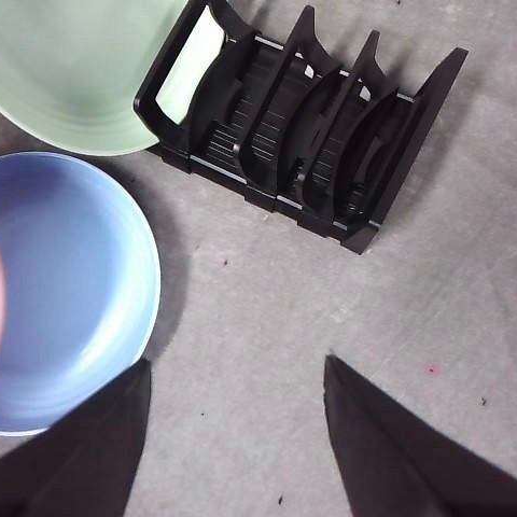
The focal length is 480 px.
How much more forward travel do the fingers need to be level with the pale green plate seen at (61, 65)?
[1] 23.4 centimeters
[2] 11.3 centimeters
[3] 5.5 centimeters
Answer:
[1]
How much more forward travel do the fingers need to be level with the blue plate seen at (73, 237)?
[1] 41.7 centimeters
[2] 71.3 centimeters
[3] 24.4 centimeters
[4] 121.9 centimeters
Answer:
[3]
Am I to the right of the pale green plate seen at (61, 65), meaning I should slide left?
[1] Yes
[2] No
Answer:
[1]
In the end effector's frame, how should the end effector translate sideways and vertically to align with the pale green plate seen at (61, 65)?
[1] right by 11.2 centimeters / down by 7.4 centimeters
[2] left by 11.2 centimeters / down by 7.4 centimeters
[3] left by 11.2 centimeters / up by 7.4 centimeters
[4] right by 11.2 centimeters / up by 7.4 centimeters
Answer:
[3]
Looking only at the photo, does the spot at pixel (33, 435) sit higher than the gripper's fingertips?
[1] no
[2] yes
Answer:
[1]
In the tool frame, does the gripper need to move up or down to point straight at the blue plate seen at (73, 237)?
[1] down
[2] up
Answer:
[1]
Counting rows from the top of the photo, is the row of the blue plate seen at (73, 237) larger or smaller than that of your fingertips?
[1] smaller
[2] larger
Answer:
[1]
